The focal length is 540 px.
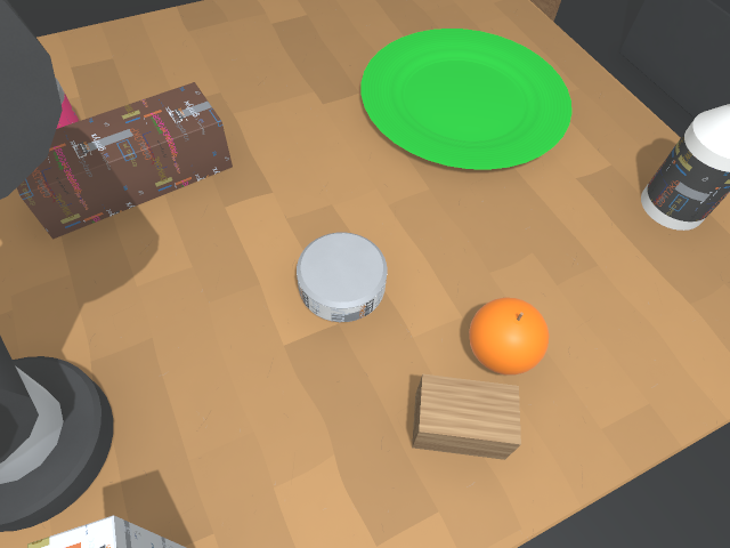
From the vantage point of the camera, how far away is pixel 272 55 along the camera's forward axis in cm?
71.9

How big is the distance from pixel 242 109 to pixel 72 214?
0.236 m

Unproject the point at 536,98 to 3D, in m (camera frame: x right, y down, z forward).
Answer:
(0.217, -0.221, 0.679)

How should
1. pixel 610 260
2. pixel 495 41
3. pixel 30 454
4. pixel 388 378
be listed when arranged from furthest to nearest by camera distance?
1. pixel 495 41
2. pixel 610 260
3. pixel 388 378
4. pixel 30 454

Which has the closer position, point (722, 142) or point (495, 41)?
point (722, 142)

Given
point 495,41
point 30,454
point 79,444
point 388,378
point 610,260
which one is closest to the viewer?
point 30,454

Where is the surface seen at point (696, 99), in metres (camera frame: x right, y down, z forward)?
(1.083, -0.569, 1.757)

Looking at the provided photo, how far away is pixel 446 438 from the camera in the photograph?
0.416 metres

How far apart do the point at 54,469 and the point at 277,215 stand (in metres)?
0.305

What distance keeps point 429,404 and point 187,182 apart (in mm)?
358

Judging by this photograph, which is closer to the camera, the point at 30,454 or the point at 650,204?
the point at 30,454

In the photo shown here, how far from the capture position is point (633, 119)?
0.679 meters

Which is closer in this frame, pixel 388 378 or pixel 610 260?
pixel 388 378

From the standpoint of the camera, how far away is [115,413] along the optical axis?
454 mm

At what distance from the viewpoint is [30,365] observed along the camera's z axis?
1.434 ft

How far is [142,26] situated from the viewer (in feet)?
2.430

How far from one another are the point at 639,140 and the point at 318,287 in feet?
1.475

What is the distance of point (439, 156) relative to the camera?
0.612 m

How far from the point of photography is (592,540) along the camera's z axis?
108.9cm

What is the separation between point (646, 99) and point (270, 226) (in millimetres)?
1736

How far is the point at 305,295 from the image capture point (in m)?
0.493

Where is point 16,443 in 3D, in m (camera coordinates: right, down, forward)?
(-0.215, 0.105, 0.332)

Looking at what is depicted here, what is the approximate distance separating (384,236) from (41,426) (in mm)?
343
